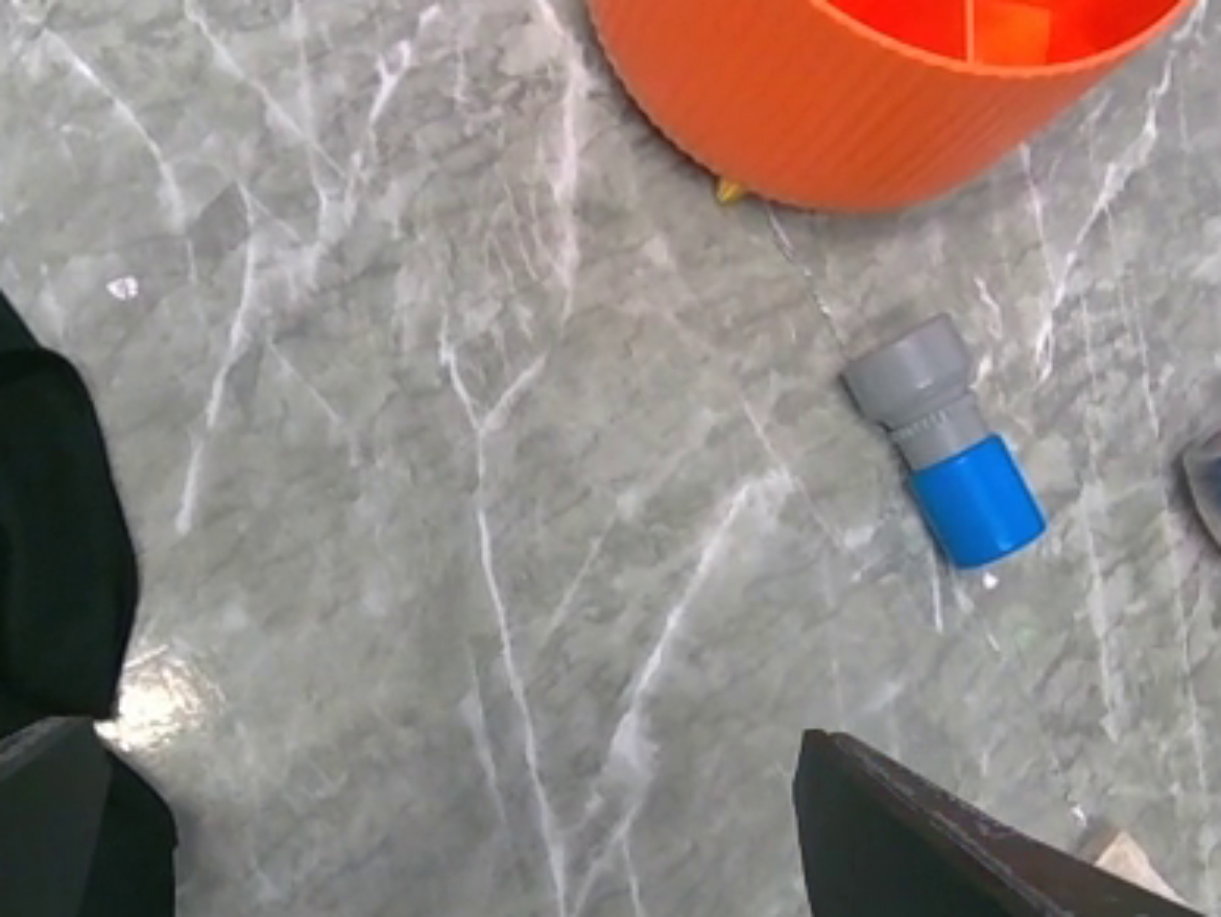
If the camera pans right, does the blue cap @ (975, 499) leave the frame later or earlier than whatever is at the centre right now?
later
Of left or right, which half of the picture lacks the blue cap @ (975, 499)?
left
